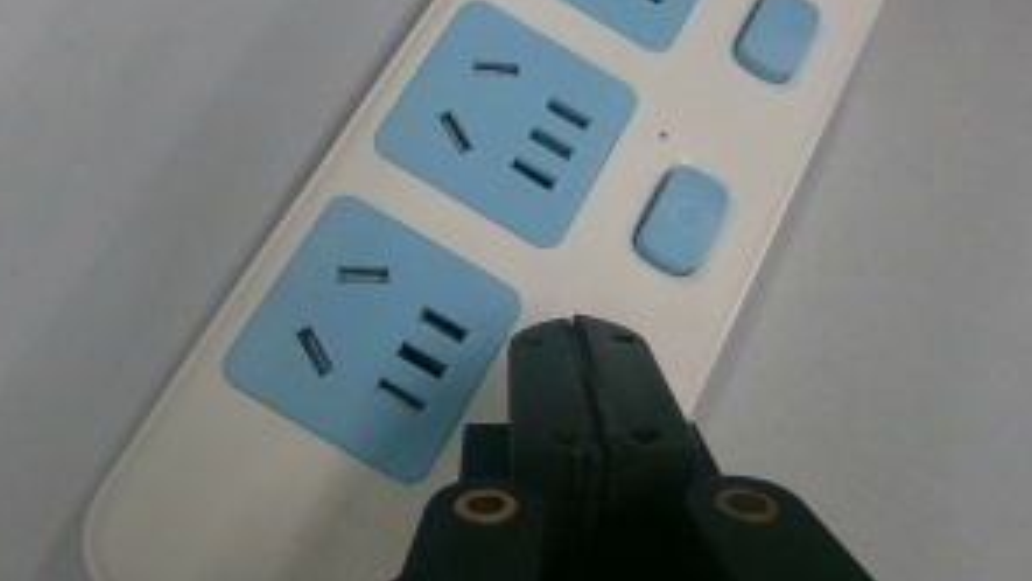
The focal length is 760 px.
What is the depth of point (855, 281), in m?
0.162
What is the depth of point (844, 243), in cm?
16.3
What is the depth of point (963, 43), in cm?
17.9
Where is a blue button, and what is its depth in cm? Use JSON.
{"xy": [676, 232], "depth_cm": 12.5}
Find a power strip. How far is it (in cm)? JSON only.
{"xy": [557, 173], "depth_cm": 12.5}
